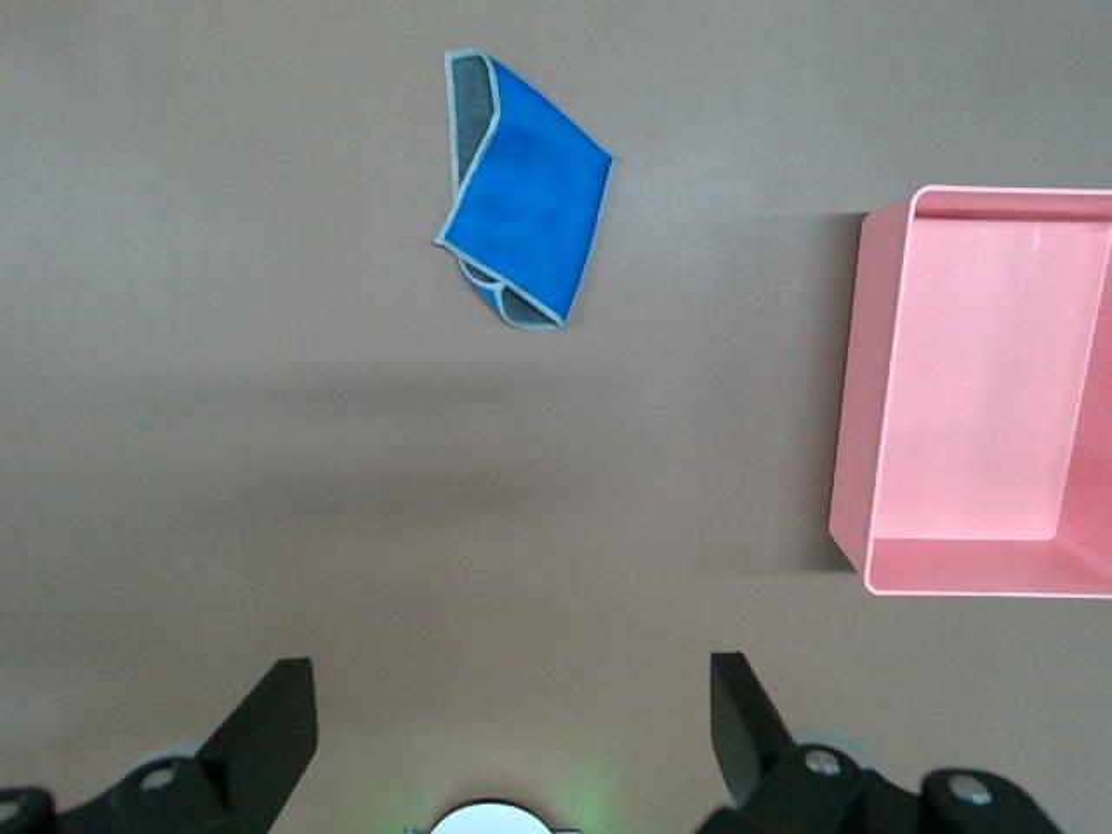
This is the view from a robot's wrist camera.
To fit around the blue cloth, the fingers should spread 5.0 inches.
The camera is separated from the blue cloth by 22.5 inches.
The segment joining the pink plastic bin at pixel [975, 469] and the blue cloth at pixel [530, 174] has a length of 19.3 inches.
